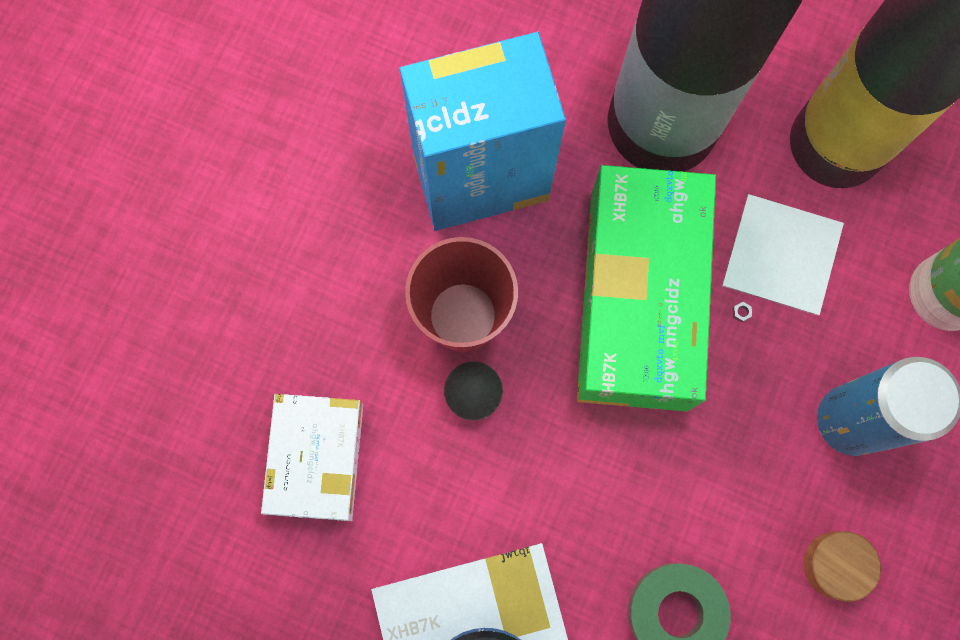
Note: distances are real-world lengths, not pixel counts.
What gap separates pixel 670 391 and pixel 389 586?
0.793ft

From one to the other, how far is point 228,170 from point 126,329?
5.68 inches

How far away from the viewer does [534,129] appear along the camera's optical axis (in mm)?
686

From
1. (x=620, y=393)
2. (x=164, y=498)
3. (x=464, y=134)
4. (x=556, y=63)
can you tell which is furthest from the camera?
(x=556, y=63)

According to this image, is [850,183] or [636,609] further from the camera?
[850,183]

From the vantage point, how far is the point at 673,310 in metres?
0.764

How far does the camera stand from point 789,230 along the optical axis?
84.3 centimetres

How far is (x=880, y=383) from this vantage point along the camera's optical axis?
0.692 metres

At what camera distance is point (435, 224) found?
0.827 m

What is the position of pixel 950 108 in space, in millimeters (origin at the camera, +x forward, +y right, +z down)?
(866, 370, -166)

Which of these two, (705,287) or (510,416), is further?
(510,416)

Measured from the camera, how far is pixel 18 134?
2.816 feet

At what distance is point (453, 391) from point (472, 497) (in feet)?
0.273

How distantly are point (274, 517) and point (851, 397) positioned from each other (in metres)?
0.415

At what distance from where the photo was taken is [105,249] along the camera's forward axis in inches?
33.09

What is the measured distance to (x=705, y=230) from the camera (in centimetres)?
77.5

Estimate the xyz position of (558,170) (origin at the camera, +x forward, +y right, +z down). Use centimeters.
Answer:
(85.5, 6.1, -11.6)

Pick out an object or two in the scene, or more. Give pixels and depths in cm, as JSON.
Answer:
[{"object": "cup", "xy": [461, 293], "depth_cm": 83.1}, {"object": "box", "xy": [484, 129], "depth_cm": 68.3}]
